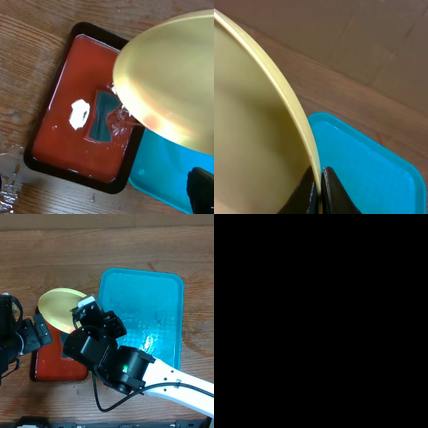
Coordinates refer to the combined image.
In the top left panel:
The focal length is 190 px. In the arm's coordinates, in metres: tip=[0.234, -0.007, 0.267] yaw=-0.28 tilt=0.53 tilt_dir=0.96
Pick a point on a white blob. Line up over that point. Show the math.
White blob: pixel (80, 113)
Going straight down, the gripper lands at: (67, 131)
Offset right in the picture ≈ 0.024 m
Offset up in the picture ≈ 0.034 m
Picture right, in the arm's axes = (cos(yaw), sin(yaw)) = (cos(-0.28), sin(-0.28)) = (0.961, -0.276)
Picture up, in the arm's axes = (-sin(yaw), cos(yaw)) = (0.276, 0.961)
Move = offset right × picture right + offset up × picture up = 0.024 × (0.961, -0.276) + 0.034 × (0.276, 0.961) = (0.032, 0.026) m
Target = tip + move = (0.234, -0.007) + (0.032, 0.026) = (0.266, 0.019) m
Length of the move = √(0.032² + 0.026²) = 0.041 m
Lined up before the move (within 0.02 m)? 0.041 ≥ 0.02, so no
